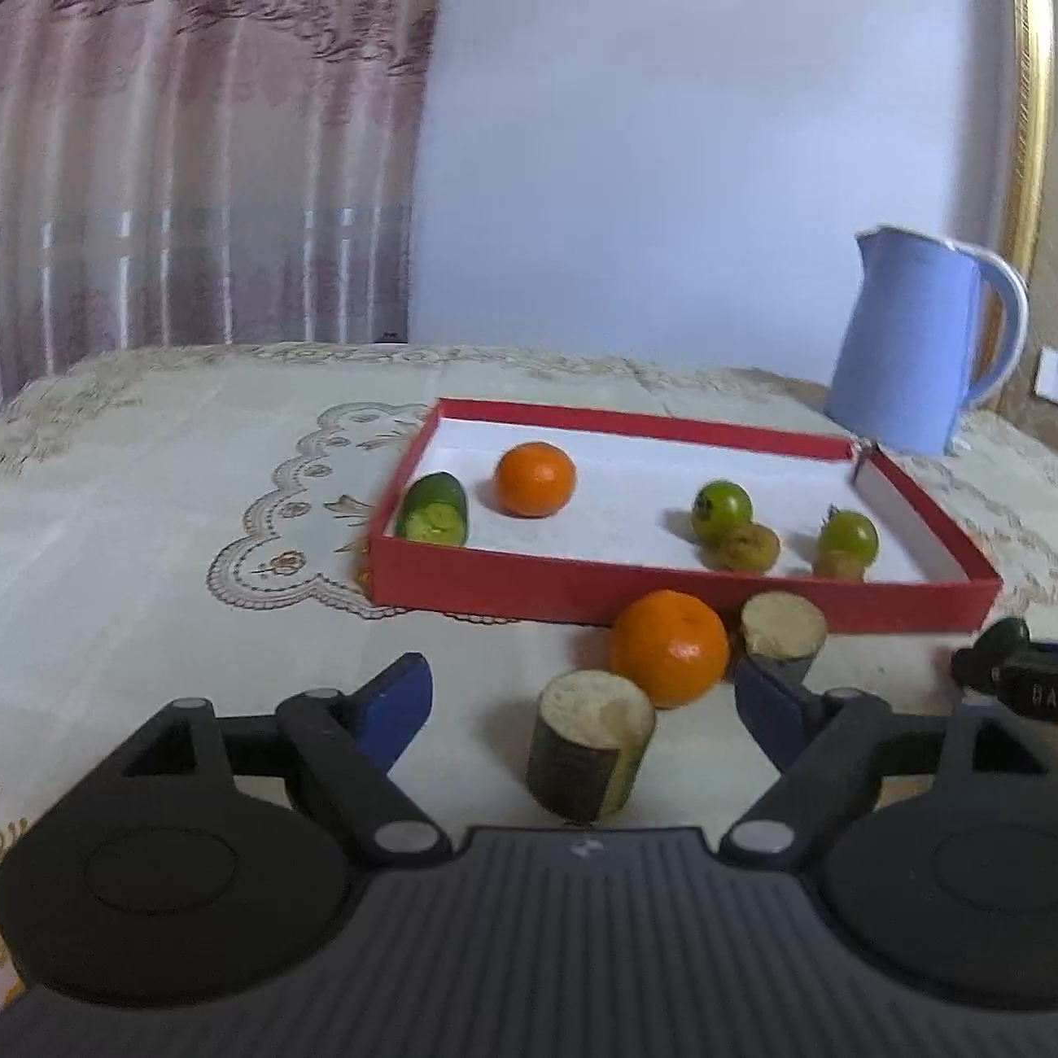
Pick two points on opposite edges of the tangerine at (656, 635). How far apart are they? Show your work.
Physical span ~ 4.3 cm
Opposite edges: (624, 609), (715, 683)
Span in pixels = sqrt((715 - 624)**2 + (683 - 609)**2) = 117 px
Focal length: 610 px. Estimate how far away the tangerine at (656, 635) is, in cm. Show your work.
Distance = focal length * physical span / span in pixels = 610 * 4.3 / 117 = 22.4 cm
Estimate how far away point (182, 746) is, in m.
0.08
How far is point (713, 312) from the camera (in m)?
1.18
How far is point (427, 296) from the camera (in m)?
1.32
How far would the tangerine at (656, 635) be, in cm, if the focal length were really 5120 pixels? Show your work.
Distance = focal length * physical span / span in pixels = 5120 * 4.3 / 117 = 188.2 cm
